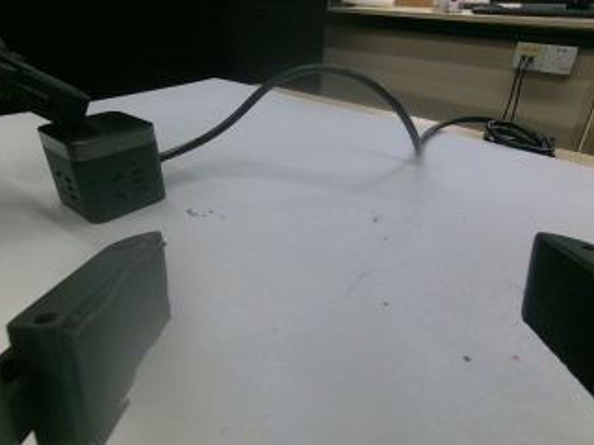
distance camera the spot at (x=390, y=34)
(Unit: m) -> 1.480m
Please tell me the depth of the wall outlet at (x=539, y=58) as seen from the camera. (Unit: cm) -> 119.7cm
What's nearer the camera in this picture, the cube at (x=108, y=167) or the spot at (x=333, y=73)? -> The cube at (x=108, y=167)
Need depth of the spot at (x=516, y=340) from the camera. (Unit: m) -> 0.182m
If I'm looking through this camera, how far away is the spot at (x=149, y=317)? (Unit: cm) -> 8.2cm
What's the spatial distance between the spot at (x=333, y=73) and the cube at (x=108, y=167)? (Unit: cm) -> 17.8cm
